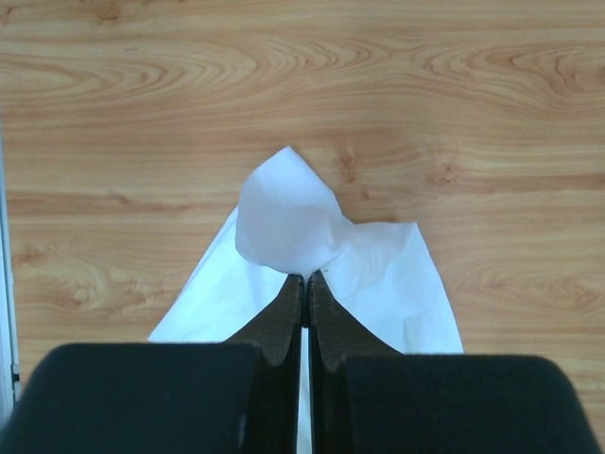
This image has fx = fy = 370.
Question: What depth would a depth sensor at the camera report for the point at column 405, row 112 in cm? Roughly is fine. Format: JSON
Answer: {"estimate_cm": 33}

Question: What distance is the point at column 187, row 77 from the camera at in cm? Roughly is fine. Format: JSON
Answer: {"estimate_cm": 33}

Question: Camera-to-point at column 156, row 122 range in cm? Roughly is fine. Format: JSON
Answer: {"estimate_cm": 34}

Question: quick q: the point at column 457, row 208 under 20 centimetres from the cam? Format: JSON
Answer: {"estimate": false}

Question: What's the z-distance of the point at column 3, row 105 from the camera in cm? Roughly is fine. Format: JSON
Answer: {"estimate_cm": 34}

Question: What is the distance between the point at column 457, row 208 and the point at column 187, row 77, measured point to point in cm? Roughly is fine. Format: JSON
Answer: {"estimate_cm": 27}

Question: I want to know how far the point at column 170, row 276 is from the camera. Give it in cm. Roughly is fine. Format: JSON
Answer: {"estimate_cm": 35}

